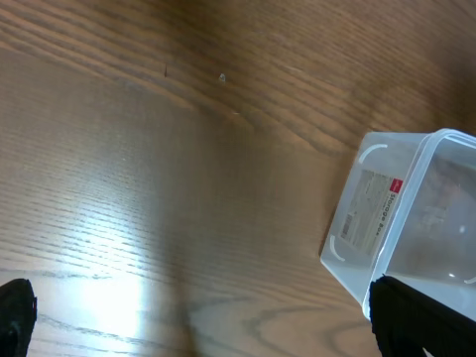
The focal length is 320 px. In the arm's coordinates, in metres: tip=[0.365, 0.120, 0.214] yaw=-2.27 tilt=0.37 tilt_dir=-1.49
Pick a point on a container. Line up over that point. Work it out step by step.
Container: pixel (437, 183)
Going straight down, the gripper lands at: (152, 168)
Gap right in the picture ≈ 0.354 m
Gap up in the picture ≈ -0.030 m
Picture right, in the arm's axes = (cos(yaw), sin(yaw)) = (cos(-2.27), sin(-2.27)) = (-0.644, -0.765)
Picture up, in the arm's axes = (-sin(yaw), cos(yaw)) = (0.765, -0.644)
Move = gap right * picture right + gap up * picture up = 0.354 * (-0.644, -0.765) + (-0.030) * (0.765, -0.644) = (-0.251, -0.251) m
New position = tip + move = (0.365, 0.120) + (-0.251, -0.251) = (0.114, -0.131) m
Distance to move = sqrt((-0.251)^2 + (-0.251)^2) = 0.355 m
Already lined up (within 0.02 m)? 0.355 >= 0.02, so no
